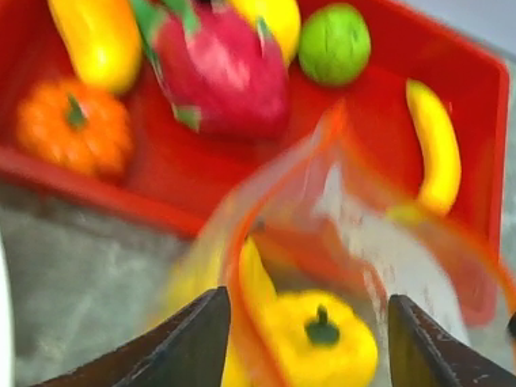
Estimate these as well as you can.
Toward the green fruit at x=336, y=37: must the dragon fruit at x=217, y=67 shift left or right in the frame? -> right
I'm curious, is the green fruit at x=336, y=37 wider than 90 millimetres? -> no
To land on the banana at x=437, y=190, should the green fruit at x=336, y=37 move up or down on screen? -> down
